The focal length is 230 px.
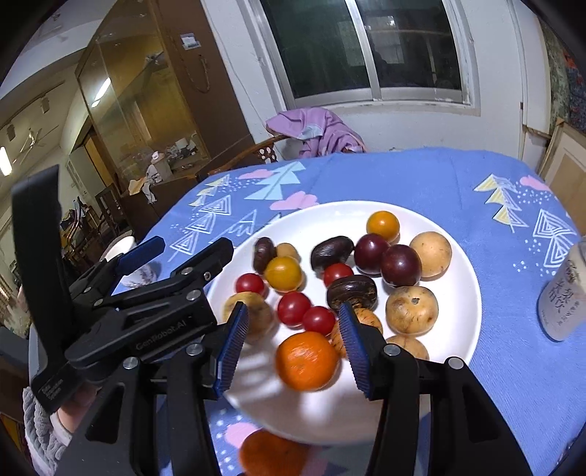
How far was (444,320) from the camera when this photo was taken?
0.16 m

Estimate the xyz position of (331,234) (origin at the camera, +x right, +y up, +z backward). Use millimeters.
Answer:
(45, 19, -273)

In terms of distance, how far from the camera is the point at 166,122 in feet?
3.37

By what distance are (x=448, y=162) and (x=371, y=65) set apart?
990mm

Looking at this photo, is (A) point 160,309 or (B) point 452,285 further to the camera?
(B) point 452,285

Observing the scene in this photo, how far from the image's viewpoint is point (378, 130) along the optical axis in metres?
1.05

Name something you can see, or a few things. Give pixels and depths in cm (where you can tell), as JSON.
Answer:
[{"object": "grey sleeve", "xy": [40, 428]}, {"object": "blurred orange", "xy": [307, 361], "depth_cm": 13.7}]

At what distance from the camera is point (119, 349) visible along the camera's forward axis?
2.68 inches

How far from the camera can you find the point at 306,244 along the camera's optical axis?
0.27 meters

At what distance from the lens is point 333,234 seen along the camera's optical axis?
10.73 inches

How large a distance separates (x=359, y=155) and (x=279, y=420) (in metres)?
0.46

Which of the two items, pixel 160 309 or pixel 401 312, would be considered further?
pixel 401 312

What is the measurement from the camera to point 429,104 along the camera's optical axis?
851 mm

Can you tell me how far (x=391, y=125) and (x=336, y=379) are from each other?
123.5 cm

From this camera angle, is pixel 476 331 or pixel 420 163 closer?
pixel 476 331

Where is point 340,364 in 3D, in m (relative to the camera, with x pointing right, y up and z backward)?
(0.037, -0.094, -0.165)

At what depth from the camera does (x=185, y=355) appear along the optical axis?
0.222 ft

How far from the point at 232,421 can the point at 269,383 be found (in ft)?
0.18
